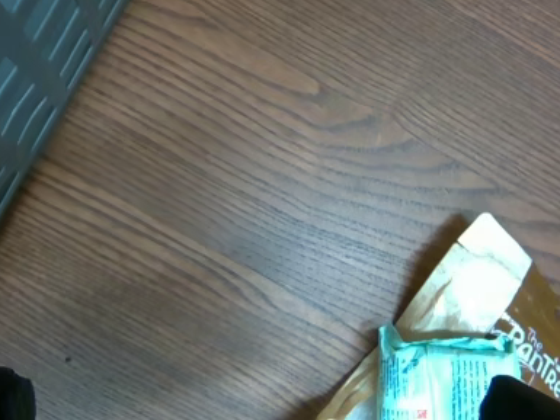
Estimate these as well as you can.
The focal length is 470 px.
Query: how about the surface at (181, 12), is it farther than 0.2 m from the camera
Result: Yes.
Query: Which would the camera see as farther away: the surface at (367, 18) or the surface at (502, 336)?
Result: The surface at (367, 18).
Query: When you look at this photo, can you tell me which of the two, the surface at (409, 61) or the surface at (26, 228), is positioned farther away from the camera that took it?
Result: The surface at (409, 61).
